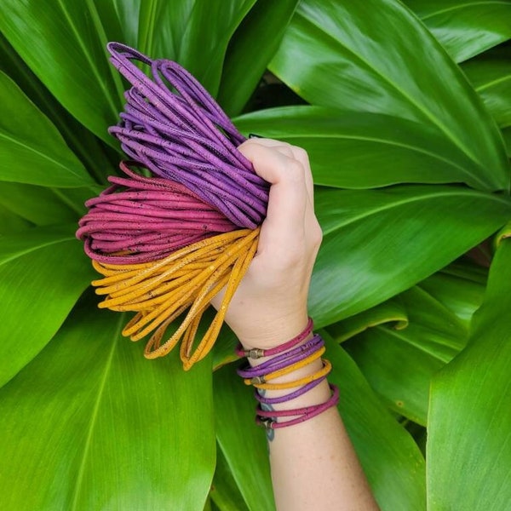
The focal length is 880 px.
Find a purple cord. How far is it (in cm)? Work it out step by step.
Position in the image: (186, 138)
Edges: (107, 46), (261, 223)
Apparent size = sqrt((261 - 107)^2 + (223 - 46)^2) = 235 px
True size: about 14.5 cm
Depth = focal length * true size / apparent size = 880 * 14.5 / 235 = 54.3 cm
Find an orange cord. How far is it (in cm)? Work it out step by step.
Position in the image: (179, 290)
Edges: (123, 330), (255, 249)
Apparent size = sqrt((255 - 123)^2 + (330 - 249)^2) = 155 px
True size: about 9.6 cm
Depth = focal length * true size / apparent size = 880 * 9.6 / 155 = 54.5 cm
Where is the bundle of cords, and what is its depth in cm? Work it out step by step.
Position in the image: (174, 209)
Edges: (169, 60), (184, 367)
Apparent size = sqrt((184 - 169)^2 + (367 - 60)^2) = 307 px
True size: about 19.0 cm
Depth = focal length * true size / apparent size = 880 * 19.0 / 307 = 54.5 cm
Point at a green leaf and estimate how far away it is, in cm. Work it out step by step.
Position in the image: (364, 147)
Edges: (234, 119), (490, 178)
Apparent size = sqrt((490 - 234)^2 + (178 - 119)^2) = 263 px
True size: about 22.3 cm
Depth = focal length * true size / apparent size = 880 * 22.3 / 263 = 74.6 cm
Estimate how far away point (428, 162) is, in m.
0.769
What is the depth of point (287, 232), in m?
0.535
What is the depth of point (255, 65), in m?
0.767
